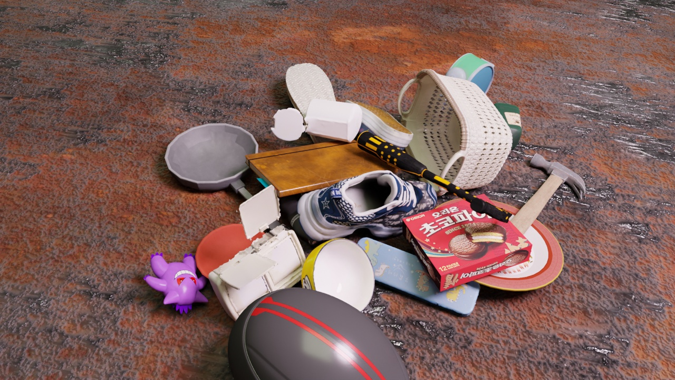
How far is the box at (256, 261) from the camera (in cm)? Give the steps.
Opposite edges: (210, 282), (294, 231)
Actual span across the view: about 14.1 cm
Apparent span = sqrt((294 - 210)^2 + (282 - 231)^2) = 98 px
Focal length: about 480 px
Distance from the camera = focal length * actual span / apparent span = 480 * 14.1 / 98 = 69.1 cm
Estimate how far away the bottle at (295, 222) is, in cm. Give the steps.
Opposite edges: (292, 195), (311, 245)
Actual span across the view: about 9.3 cm
Apparent span = sqrt((311 - 292)^2 + (245 - 195)^2) = 53 px
Distance from the camera = focal length * actual span / apparent span = 480 * 9.3 / 53 = 84.2 cm
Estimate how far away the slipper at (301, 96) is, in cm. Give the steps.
Opposite edges: (301, 63), (326, 141)
Actual span across the view: about 18.3 cm
Apparent span = sqrt((326 - 301)^2 + (141 - 63)^2) = 82 px
Distance from the camera = focal length * actual span / apparent span = 480 * 18.3 / 82 = 107.1 cm
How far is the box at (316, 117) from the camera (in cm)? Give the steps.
Opposite edges: (273, 118), (361, 121)
Actual span across the view: about 17.4 cm
Apparent span = sqrt((361 - 273)^2 + (121 - 118)^2) = 88 px
Distance from the camera = focal length * actual span / apparent span = 480 * 17.4 / 88 = 94.9 cm
